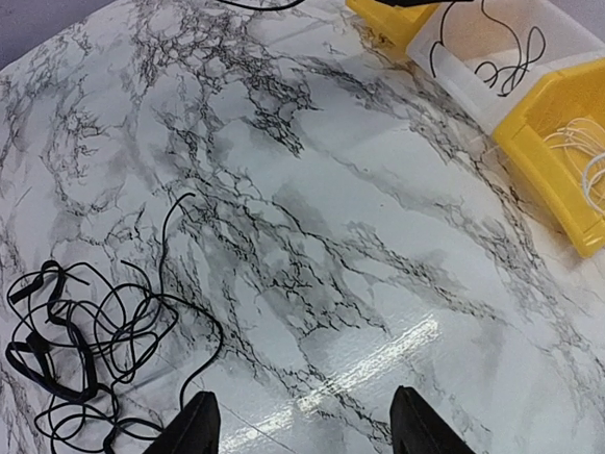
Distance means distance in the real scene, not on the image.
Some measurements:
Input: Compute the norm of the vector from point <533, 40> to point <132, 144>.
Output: 0.446 meters
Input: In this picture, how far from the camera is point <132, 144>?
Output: 0.314 meters
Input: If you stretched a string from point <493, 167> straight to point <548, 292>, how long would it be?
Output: 0.112 meters
